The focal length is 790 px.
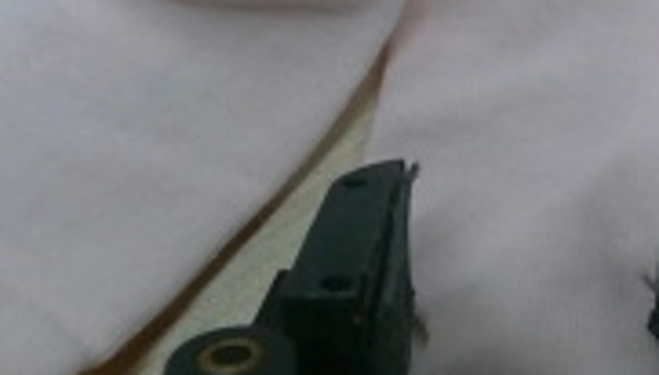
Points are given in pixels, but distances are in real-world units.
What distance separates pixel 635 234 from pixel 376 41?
0.05m

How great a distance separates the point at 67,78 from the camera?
5.26 inches

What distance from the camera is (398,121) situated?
0.404ft

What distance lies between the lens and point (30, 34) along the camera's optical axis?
0.14 metres

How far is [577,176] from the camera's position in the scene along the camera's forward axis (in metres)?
0.12

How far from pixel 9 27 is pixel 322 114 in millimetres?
54

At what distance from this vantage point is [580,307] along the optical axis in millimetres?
108

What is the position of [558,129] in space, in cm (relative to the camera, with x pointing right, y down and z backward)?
(3.6, -0.9, -11.9)

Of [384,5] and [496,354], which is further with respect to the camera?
[384,5]

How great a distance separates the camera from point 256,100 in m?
0.13

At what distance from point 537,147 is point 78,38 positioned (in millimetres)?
76

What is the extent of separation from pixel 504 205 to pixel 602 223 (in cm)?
1.5

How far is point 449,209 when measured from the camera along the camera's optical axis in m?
0.12

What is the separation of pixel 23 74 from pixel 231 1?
3.4 cm

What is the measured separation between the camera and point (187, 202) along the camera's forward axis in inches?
4.83

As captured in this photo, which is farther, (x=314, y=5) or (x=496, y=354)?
(x=314, y=5)

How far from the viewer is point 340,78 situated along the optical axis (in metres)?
0.13

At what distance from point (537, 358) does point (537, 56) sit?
49mm

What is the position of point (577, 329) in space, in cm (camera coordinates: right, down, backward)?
(3.5, 2.0, -10.7)

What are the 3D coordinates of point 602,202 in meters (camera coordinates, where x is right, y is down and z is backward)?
(0.041, 0.002, -0.113)
